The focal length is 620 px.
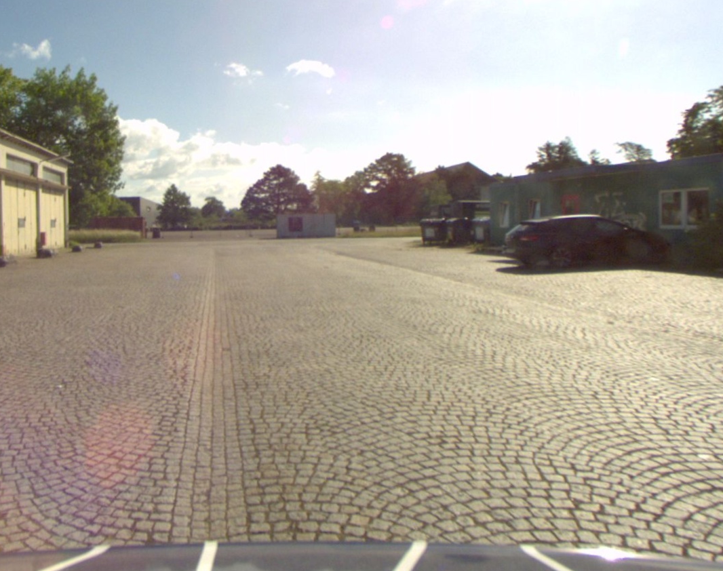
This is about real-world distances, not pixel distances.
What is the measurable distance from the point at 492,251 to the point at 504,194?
2.70 metres

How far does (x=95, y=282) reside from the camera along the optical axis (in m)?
15.5

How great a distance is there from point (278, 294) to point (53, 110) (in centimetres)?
3343

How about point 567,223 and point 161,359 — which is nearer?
point 161,359

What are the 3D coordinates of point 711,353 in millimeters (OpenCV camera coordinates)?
(4192, 806, 9308)

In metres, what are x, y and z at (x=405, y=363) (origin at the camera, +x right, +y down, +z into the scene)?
(0.39, 0.91, 7.82)

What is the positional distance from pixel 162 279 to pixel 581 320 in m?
10.7

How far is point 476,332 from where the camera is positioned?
10.1m

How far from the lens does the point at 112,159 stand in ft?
138

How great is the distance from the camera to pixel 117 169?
43.9 metres

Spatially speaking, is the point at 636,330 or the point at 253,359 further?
the point at 636,330

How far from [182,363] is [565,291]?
35.6ft

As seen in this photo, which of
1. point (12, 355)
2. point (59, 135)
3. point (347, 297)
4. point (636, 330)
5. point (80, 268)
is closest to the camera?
point (12, 355)

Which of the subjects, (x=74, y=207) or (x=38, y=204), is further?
(x=74, y=207)

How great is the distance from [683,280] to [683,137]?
35137 millimetres

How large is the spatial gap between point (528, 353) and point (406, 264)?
16204mm

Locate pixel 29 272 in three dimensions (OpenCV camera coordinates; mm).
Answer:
(-10679, -320, 17840)

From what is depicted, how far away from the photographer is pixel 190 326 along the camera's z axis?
966 cm

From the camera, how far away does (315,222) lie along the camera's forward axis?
65.8m

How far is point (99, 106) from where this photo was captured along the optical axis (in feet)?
128

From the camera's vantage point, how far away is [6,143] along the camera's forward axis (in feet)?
80.5

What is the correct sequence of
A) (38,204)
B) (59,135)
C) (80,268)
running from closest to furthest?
(80,268) < (38,204) < (59,135)

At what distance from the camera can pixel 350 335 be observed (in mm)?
9596
